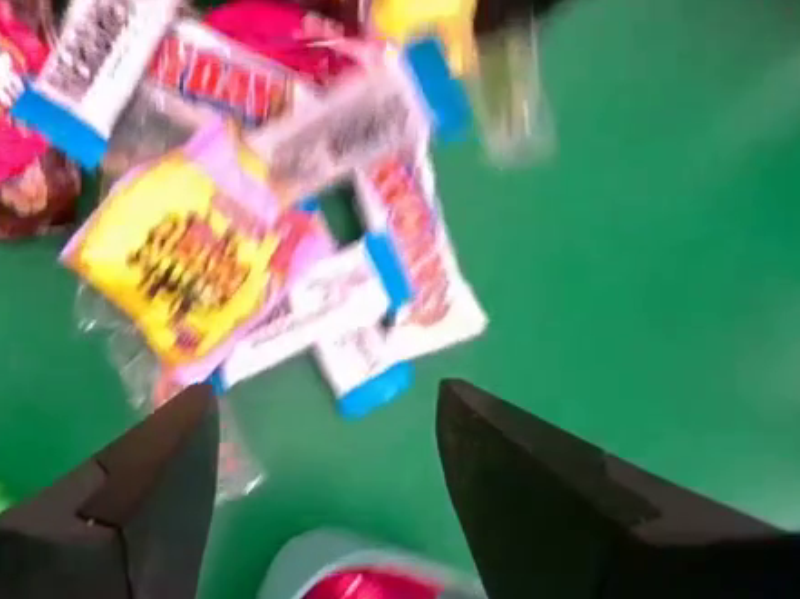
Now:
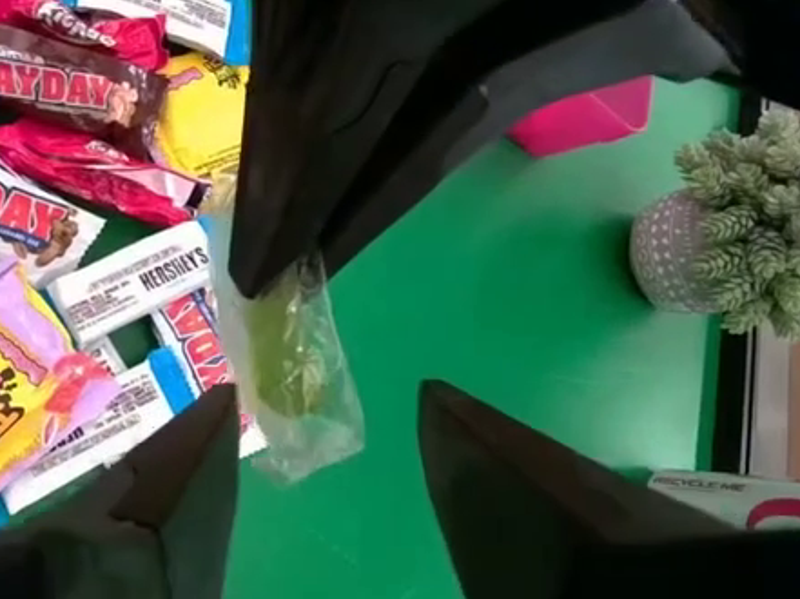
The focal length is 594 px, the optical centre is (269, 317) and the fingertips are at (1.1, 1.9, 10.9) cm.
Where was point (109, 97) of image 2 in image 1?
out of view
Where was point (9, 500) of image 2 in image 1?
[228, 370]
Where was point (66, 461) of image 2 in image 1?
[278, 337]
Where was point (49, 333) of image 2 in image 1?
[263, 194]
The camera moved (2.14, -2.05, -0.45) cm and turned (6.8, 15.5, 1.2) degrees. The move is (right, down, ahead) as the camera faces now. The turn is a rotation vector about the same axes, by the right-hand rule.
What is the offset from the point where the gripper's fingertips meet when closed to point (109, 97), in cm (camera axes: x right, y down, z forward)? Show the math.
Match in image 1: out of view, so can't triangulate
Depth by eye: about 24.9 cm
Right of the camera = (x - centre x) * depth / focal length = (109 - 269) * 24.9 / 594 = -6.7 cm
Down from the camera = (y - centre y) * depth / focal length = (97 - 317) * 24.9 / 594 = -9.2 cm
From the fingertips = (right, down, depth) - fingertips = (-6.7, -9.2, 24.9) - (1.1, 1.9, 10.9) = (-7.8, -11.1, 14.0) cm
Between the fingers? no
